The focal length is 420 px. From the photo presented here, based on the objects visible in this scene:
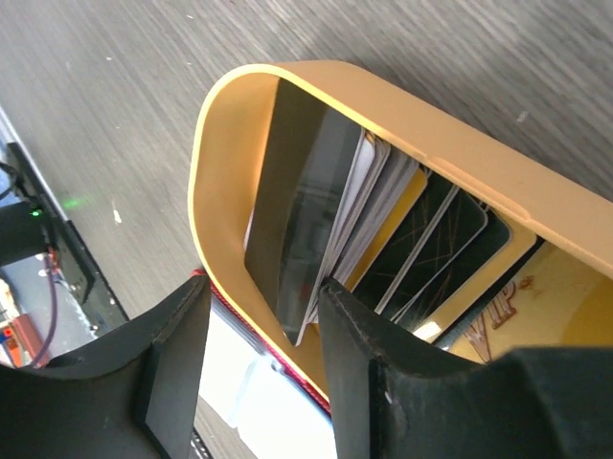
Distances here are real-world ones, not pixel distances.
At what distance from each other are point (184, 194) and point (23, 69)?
25.8 cm

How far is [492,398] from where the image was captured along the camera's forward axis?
0.132 feet

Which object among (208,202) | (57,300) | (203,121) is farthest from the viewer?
(57,300)

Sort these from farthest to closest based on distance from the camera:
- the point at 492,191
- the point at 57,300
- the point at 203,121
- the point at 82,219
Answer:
the point at 57,300 → the point at 82,219 → the point at 203,121 → the point at 492,191

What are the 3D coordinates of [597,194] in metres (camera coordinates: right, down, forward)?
(0.078, -0.009, 0.118)

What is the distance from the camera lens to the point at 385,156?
5.06 inches

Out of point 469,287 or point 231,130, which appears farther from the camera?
point 231,130

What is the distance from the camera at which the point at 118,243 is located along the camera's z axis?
0.348 metres

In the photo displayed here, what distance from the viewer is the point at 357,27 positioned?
146 mm

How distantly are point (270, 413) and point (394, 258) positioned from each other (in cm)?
15.4

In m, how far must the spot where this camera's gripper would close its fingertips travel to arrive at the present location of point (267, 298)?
0.027

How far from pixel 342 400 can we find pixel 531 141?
9.0 centimetres

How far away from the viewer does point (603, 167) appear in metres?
0.115

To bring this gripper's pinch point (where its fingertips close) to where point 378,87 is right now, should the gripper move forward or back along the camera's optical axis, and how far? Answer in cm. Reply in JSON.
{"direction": "back", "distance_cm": 1.9}

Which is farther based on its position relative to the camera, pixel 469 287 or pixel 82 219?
pixel 82 219

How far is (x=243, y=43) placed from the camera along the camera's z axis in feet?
0.595

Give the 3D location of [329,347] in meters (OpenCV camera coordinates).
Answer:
(0.006, 0.033, 0.117)

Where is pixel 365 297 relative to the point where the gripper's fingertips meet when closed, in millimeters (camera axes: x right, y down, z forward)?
(38, 5, 7)

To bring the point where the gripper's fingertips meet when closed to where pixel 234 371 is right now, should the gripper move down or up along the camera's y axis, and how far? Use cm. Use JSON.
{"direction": "down", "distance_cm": 7.2}

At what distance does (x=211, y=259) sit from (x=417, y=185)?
0.090 m

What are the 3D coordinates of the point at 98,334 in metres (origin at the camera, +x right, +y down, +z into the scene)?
(-0.245, 0.123, 0.464)

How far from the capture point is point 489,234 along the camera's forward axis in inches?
5.13

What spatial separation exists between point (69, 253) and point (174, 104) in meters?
0.281

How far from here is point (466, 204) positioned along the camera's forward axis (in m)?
0.132

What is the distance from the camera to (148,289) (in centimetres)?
33.6

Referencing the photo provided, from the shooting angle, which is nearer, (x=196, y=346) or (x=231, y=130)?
(x=196, y=346)

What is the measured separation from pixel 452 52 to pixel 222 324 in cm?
19.1
